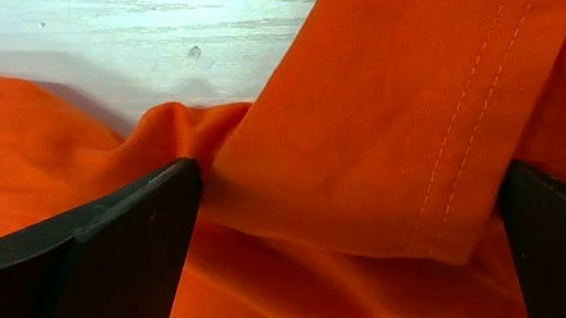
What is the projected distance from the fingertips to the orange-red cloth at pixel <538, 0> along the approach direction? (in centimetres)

About 2.6cm

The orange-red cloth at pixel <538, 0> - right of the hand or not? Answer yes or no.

Yes

